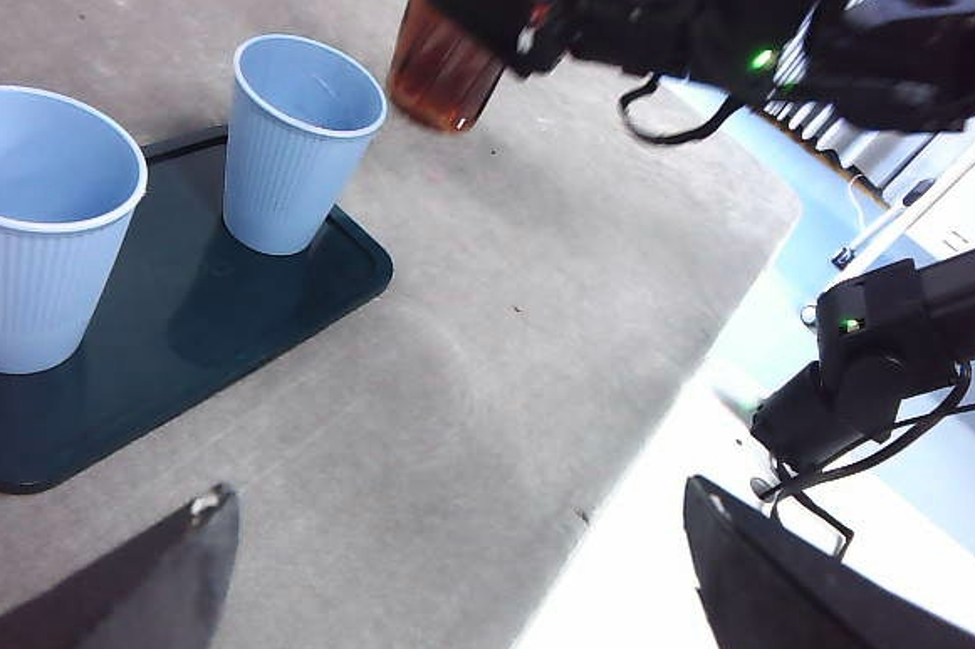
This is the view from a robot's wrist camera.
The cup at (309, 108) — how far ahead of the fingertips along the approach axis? About 37.0 cm along the axis.
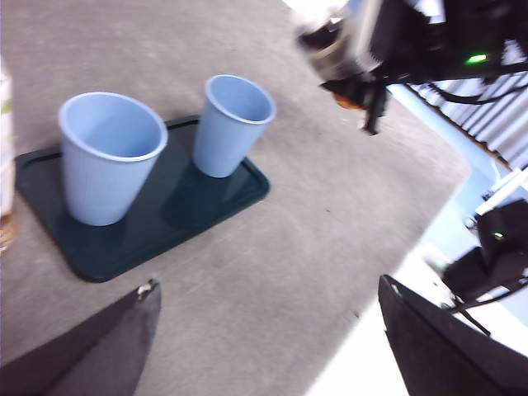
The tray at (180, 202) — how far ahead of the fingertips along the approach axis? About 30.0 cm along the axis.
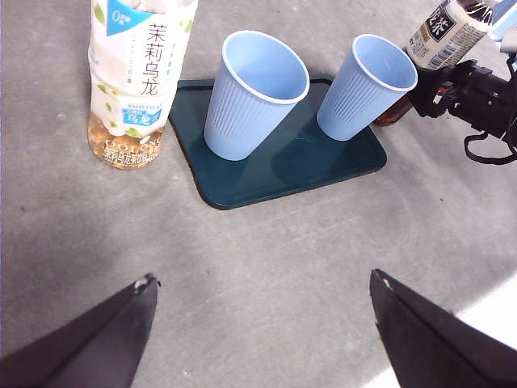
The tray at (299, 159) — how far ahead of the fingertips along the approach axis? About 31.5 cm along the axis.
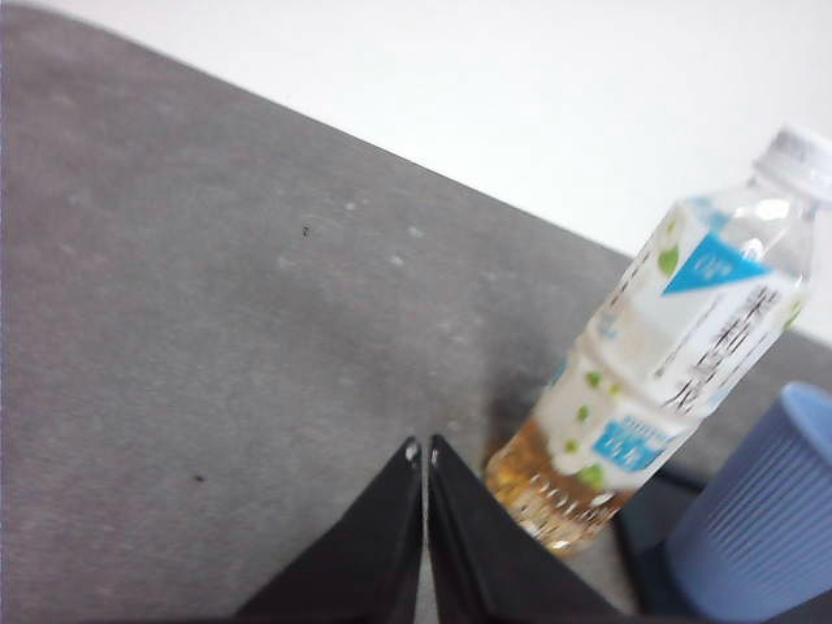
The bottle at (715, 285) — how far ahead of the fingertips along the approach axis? About 10.2 cm along the axis.
